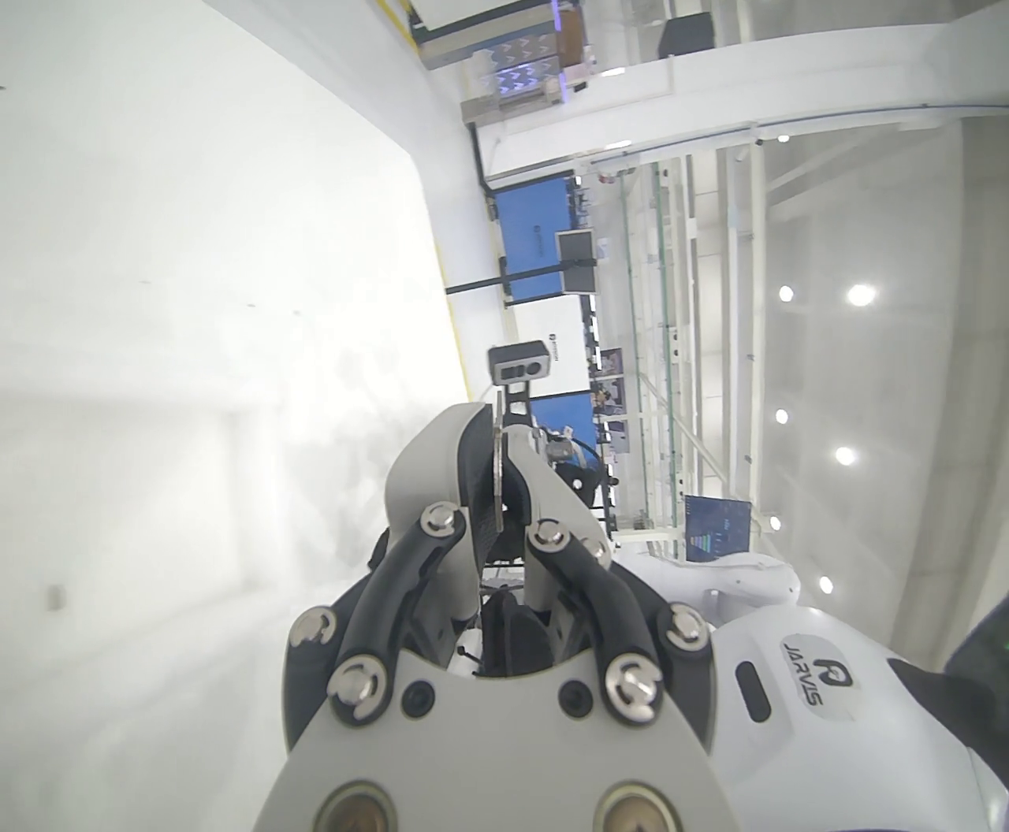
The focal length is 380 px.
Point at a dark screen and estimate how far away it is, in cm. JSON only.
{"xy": [716, 526], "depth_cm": 347.3}
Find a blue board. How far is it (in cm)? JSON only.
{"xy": [534, 235], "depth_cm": 384.2}
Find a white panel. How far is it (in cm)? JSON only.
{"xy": [567, 371], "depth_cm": 437.7}
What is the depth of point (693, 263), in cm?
442.7
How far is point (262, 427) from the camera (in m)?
0.295
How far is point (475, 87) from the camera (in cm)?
355.9
